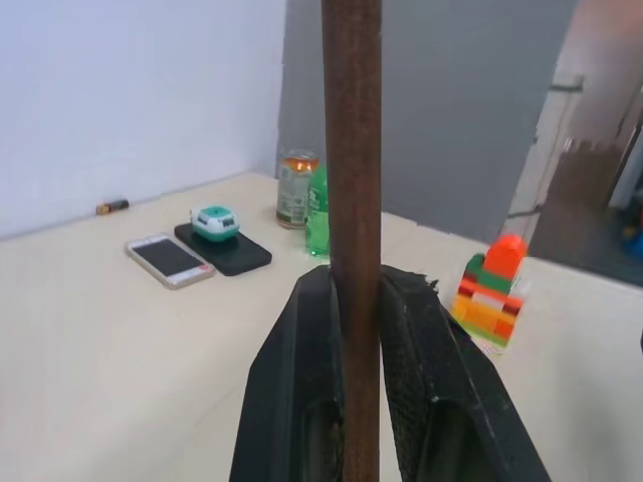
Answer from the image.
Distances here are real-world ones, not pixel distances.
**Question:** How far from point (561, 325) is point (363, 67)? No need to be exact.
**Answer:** 48 cm.

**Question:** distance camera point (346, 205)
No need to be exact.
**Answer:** 9 cm.

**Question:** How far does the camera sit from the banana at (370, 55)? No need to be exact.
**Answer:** Not in the image.

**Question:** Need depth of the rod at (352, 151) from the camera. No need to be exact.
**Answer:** 9 cm.

